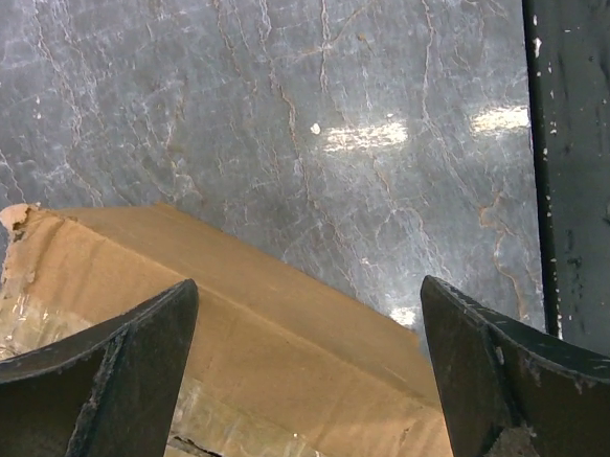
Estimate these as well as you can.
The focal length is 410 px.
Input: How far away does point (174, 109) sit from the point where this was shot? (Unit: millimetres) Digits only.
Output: 288
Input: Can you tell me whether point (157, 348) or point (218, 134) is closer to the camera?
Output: point (157, 348)
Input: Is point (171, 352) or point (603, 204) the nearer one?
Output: point (171, 352)
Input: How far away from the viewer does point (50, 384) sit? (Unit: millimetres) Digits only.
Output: 68
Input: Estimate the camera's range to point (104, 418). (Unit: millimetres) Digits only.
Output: 84
